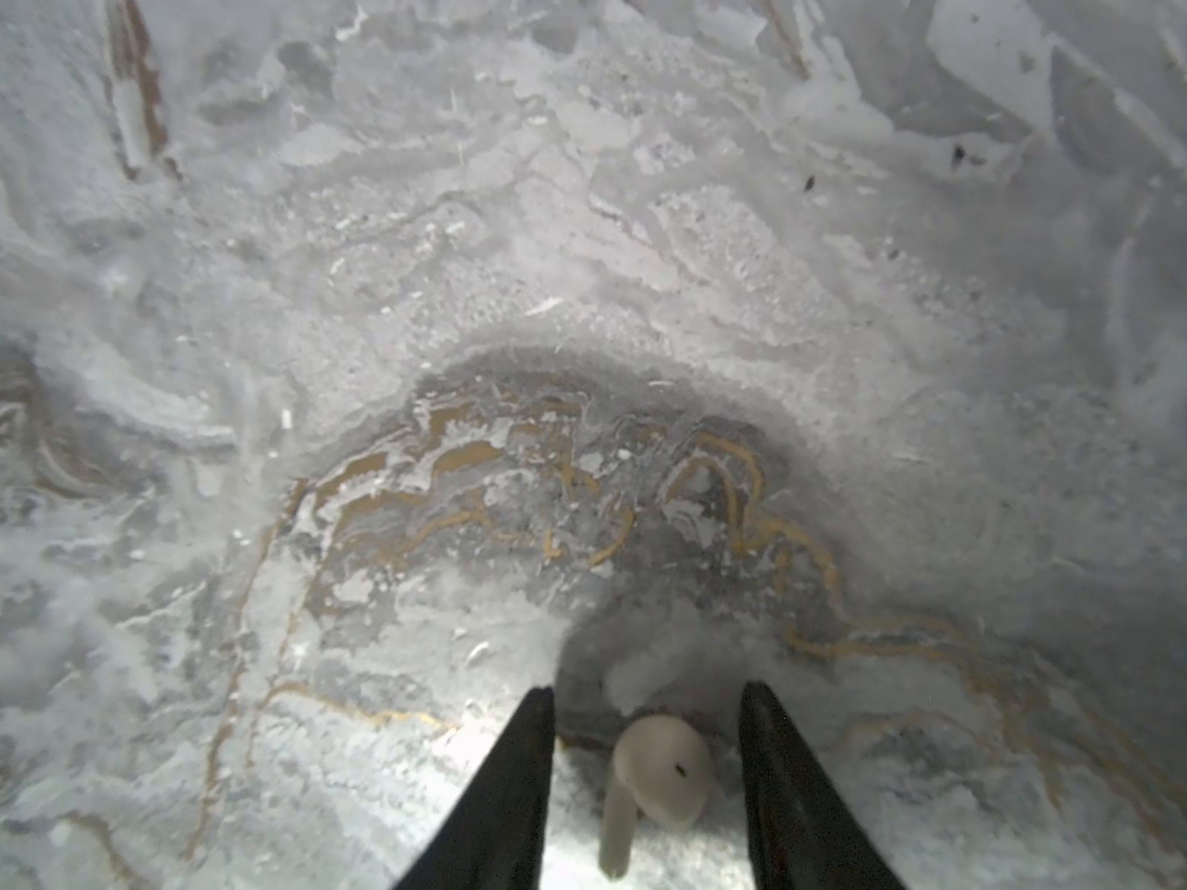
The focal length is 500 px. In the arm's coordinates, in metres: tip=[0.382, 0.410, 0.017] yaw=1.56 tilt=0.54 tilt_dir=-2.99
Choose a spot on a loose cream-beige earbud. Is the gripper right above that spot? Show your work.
Loose cream-beige earbud: at (662, 770)
Where the gripper would land: (641, 714)
Error right in the image ≈ 0.004 m
Error up in the image ≈ -0.007 m
Image right, in the arm's axes = (cos(yaw), sin(yaw)) = (cos(1.56), sin(1.56)) = (0.011, 1.000)
Image up, in the arm's axes = (-sin(yaw), cos(yaw)) = (-1.000, 0.011)
Move = error right × image right + error up × image up = 0.004 × (0.011, 1.000) + (-0.007) × (-1.000, 0.011) = (0.007, 0.004) m
New position = tip + move = (0.382, 0.410) + (0.007, 0.004) = (0.389, 0.414) m
Length of the move = √(0.007² + 0.004²) = 0.008 m
Lined up (within 0.02 m)? 0.008 < 0.02, so yes
